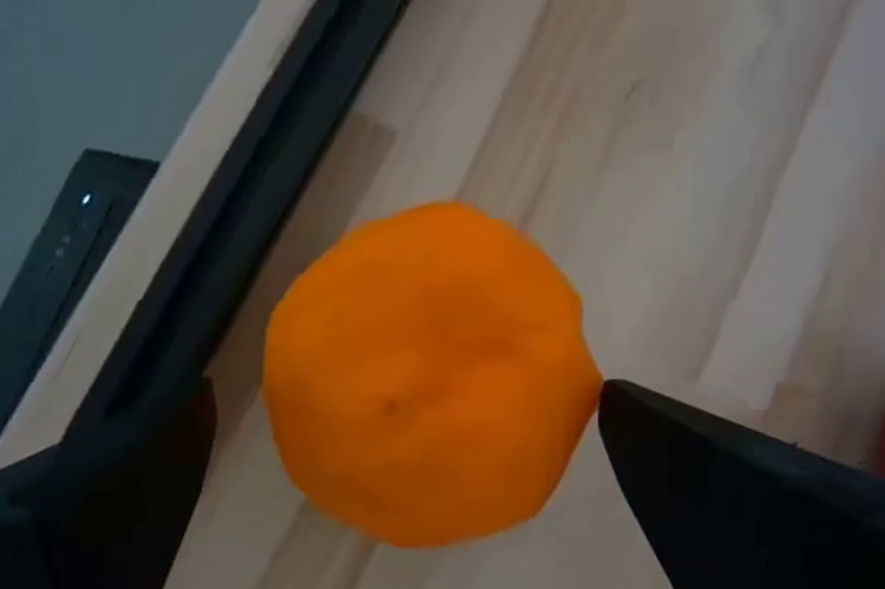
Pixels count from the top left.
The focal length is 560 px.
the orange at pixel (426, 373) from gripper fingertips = 11 mm
